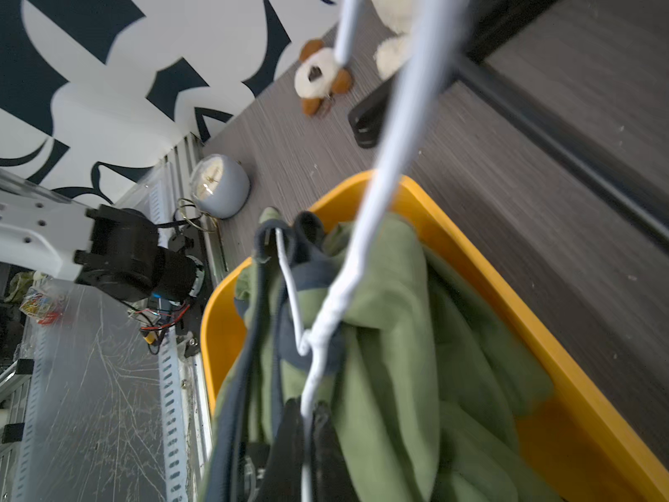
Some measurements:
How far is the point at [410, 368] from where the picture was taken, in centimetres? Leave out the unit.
13.8
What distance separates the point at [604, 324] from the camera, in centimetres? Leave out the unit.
20.8
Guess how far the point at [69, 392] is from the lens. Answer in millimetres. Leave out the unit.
454
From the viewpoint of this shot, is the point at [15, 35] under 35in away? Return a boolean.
true
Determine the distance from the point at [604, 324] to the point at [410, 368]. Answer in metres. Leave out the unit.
0.167
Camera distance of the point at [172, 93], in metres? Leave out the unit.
0.497
